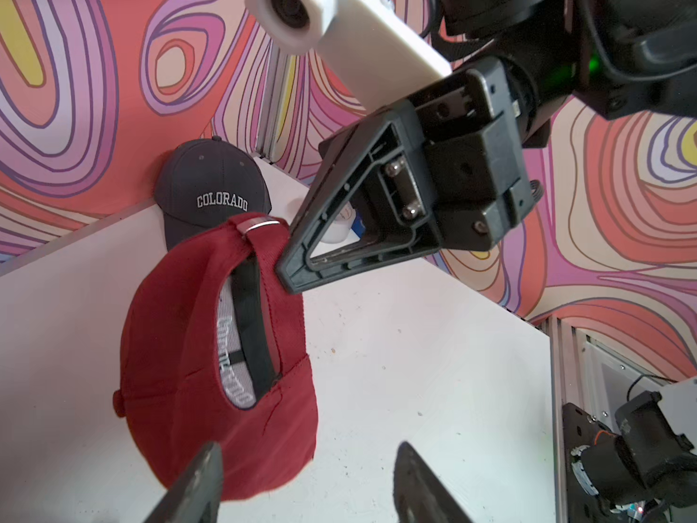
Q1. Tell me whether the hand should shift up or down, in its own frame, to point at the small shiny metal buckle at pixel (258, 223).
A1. Move up.

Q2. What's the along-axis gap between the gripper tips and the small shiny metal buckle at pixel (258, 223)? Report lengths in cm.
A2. About 8.8 centimeters.

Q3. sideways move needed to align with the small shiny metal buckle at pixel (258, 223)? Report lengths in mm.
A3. 22 millimeters left, more or less.

